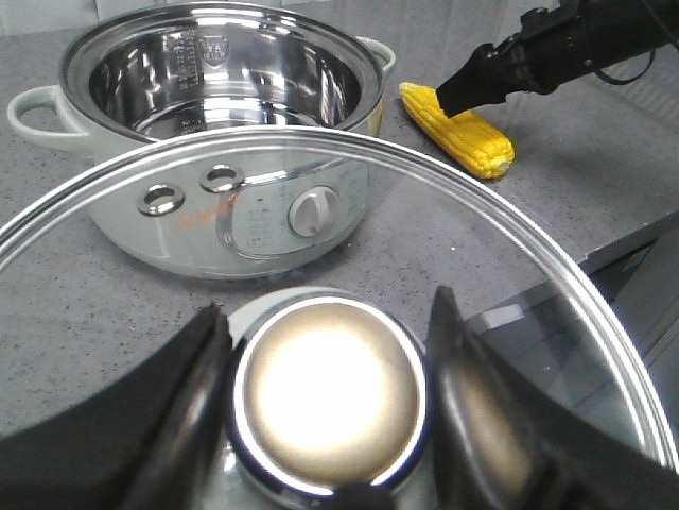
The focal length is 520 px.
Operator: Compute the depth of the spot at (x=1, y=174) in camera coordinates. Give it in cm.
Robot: Approx. 49.2 cm
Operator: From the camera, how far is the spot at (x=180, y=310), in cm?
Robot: Approx. 39.5 cm
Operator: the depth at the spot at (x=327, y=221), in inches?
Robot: Approx. 15.0 in
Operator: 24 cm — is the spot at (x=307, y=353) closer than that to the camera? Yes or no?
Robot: Yes
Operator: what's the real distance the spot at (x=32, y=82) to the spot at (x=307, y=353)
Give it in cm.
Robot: Approx. 65.8 cm
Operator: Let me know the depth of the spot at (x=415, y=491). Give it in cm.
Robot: Approx. 10.1 cm
